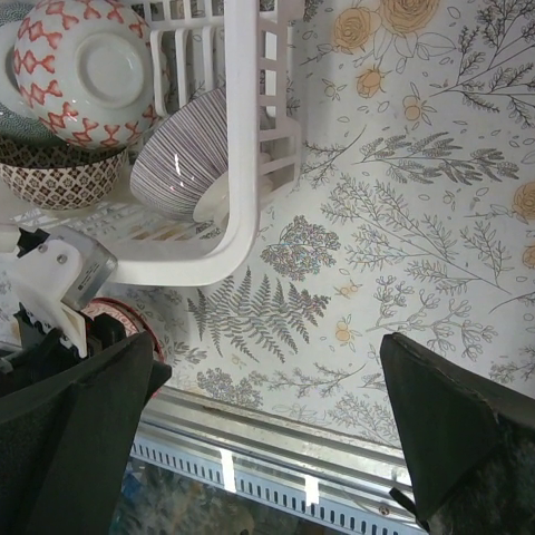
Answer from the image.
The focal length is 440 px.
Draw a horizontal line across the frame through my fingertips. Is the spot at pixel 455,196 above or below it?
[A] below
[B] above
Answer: B
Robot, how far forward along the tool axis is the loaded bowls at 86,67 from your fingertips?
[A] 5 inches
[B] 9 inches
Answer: B
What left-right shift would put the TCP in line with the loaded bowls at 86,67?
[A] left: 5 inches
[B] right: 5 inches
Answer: A
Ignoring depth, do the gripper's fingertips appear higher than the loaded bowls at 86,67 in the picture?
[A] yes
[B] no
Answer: B
